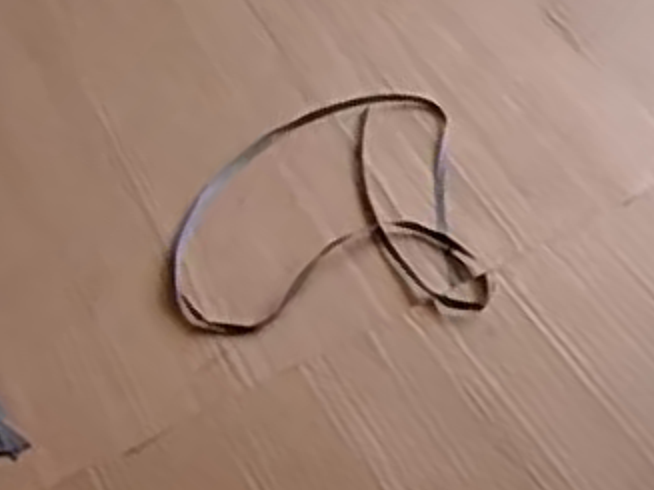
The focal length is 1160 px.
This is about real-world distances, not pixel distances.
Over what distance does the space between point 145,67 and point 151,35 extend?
0.057 m

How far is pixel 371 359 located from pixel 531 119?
511mm

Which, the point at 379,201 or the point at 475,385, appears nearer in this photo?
the point at 475,385

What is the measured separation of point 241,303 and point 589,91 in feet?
2.200

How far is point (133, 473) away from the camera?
1449mm

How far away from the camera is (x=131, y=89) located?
1.795m

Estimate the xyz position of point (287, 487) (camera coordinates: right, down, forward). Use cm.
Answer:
(-5.0, 30.1, 144.8)

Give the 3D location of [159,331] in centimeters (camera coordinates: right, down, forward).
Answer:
(-22.8, 11.7, 158.1)

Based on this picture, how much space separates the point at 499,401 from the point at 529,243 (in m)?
0.267

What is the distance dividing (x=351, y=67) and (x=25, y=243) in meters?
0.577

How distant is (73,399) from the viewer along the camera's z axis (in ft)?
4.982

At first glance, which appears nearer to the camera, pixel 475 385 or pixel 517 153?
pixel 475 385

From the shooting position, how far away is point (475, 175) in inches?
68.49

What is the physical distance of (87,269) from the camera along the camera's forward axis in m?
1.639

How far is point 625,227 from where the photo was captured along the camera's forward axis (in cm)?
167.0

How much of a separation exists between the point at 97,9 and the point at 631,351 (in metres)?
0.981

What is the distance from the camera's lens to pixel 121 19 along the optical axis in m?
1.842

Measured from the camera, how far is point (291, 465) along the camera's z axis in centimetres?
146.7

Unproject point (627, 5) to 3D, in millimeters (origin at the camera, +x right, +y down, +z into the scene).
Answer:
(507, -406, 1947)

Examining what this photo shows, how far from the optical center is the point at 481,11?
6.356 feet
